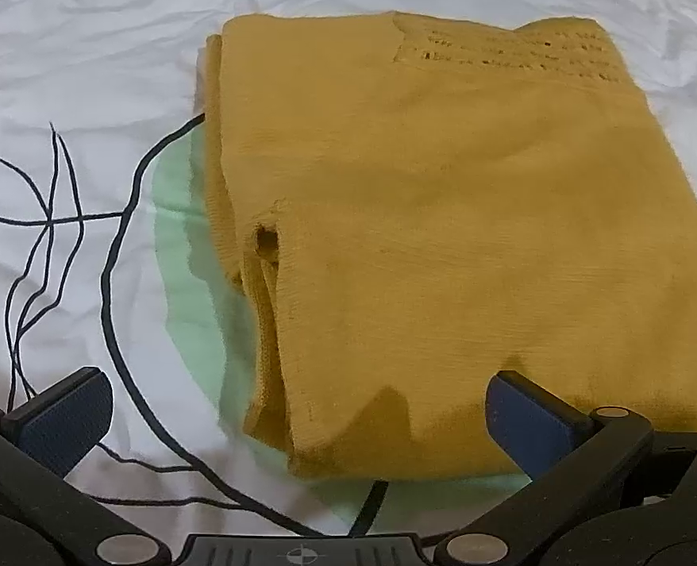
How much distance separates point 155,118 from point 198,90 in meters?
0.028

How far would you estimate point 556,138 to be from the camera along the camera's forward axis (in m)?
0.240

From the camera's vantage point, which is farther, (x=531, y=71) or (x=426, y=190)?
(x=531, y=71)

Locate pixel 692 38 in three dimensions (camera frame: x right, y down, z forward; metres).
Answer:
(0.255, -0.171, 0.351)

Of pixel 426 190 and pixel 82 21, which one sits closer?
pixel 426 190

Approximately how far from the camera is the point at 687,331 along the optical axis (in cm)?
20.4

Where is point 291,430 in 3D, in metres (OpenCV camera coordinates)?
(-0.016, 0.044, 0.171)

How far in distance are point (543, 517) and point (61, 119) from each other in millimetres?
281

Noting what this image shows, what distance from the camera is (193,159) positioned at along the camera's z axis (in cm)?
25.7

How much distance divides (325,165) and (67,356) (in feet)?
0.401

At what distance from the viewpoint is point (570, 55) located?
10.55 inches

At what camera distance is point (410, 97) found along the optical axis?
0.248 meters

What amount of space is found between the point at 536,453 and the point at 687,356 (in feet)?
0.405

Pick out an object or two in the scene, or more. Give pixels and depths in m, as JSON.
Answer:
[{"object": "bed cover", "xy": [67, 45], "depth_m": 0.299}, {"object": "mustard-yellow knitted garment", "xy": [449, 217], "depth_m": 0.212}]

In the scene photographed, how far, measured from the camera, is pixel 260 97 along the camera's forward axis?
24.0 cm

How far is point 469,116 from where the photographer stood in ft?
0.799

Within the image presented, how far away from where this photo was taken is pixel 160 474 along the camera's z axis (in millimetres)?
185

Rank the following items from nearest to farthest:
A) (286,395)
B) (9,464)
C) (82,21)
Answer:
(9,464), (286,395), (82,21)
